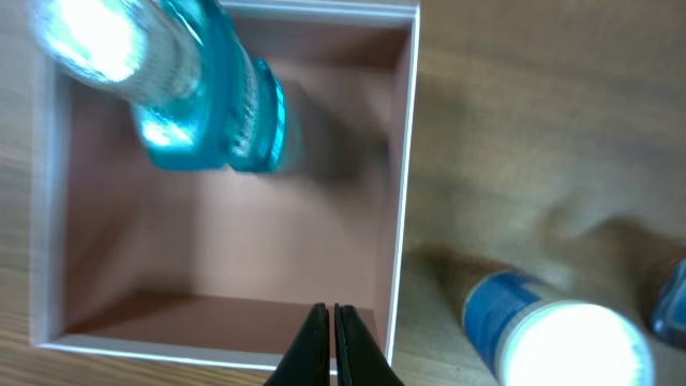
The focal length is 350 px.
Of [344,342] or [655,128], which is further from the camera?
[655,128]

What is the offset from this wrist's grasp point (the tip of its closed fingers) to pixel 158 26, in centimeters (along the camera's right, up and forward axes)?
(-5.2, 8.3, 0.5)

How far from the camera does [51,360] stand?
28.0 cm

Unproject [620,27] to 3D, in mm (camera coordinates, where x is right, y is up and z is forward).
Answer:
(212, 125, 261)

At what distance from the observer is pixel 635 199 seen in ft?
0.871

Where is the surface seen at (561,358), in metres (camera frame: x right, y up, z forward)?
(0.123, -0.093, 0.192)

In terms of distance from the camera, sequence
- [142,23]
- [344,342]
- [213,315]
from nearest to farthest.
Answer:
[344,342]
[142,23]
[213,315]

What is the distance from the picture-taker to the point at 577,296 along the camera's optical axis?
10.60 inches

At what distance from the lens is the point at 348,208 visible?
0.269 m

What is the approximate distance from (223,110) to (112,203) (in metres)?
0.155

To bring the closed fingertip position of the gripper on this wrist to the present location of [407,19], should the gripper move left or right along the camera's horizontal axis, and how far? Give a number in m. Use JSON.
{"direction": "right", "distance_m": 0.035}

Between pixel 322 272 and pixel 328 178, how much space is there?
0.242ft

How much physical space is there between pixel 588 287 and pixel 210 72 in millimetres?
304

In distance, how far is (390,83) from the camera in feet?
0.865

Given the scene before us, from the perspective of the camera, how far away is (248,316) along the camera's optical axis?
25.1 centimetres

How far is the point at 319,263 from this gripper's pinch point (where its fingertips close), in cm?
17.9

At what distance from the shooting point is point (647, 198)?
26.5cm

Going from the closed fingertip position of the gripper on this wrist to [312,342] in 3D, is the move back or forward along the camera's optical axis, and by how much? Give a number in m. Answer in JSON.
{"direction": "back", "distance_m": 0.026}

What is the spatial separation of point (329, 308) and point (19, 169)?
269 millimetres

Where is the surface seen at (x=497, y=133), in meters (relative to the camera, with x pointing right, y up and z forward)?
(0.121, 0.045, 0.265)

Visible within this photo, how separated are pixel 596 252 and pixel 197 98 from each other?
30.0 cm

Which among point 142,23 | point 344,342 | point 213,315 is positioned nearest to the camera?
point 344,342

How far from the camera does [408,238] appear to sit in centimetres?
27.0

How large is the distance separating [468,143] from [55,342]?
29.4 cm

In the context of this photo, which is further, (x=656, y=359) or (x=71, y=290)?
(x=656, y=359)

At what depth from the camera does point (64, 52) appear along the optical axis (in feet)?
0.305

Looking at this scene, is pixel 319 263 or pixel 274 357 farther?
pixel 319 263
